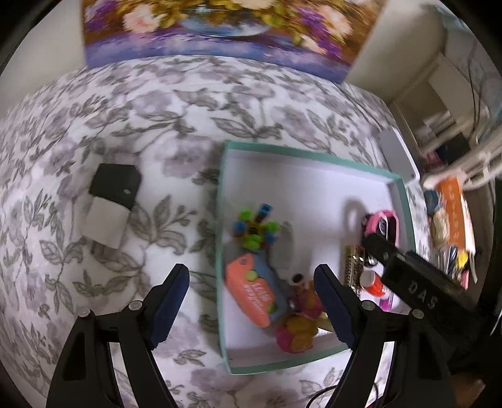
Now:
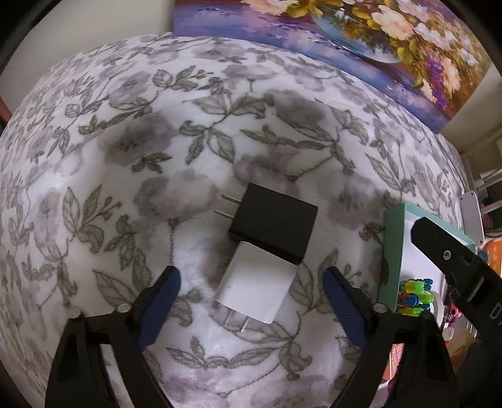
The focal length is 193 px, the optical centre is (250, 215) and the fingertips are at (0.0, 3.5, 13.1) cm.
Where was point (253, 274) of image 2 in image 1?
[99, 215]
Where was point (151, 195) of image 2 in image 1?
[64, 187]
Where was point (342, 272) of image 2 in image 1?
[174, 212]
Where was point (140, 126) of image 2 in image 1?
[60, 147]
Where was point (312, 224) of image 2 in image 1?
[138, 179]
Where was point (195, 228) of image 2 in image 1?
[83, 199]
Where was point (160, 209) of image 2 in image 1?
[68, 193]
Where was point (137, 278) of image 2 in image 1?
[58, 237]
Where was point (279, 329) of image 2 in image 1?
[129, 259]
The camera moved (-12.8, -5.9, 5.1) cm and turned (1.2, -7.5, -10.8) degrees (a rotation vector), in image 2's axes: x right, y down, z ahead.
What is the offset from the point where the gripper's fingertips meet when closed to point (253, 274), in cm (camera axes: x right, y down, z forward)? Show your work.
Match in image 1: (99, 215)
Lens distortion: too large to triangulate
Estimated depth ≈ 11.2 cm
Right of the camera = (x - centre x) · depth / focal length = (253 - 250) · 11.2 / 193 = 0.2 cm
Down from the camera = (y - centre y) · depth / focal length = (274 - 215) · 11.2 / 193 = 3.4 cm
Offset = (right, down, depth) - fingertips = (0.2, 3.4, 11.2) - (0.0, 3.5, 13.1) = (0.2, -0.1, -1.9) cm
Between the fingers? yes
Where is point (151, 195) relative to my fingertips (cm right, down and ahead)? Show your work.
Match in image 1: (64, 187)
Lens distortion: too large to triangulate
Estimated depth ≈ 13.9 cm
Right of the camera ≈ -7.9 cm
Down from the camera ≈ -1.6 cm
Offset = (right, down, depth) - fingertips = (-7.9, -1.6, 13.9) - (0.0, 3.5, 13.1) = (-7.9, -5.1, 0.8) cm
Between the fingers? no
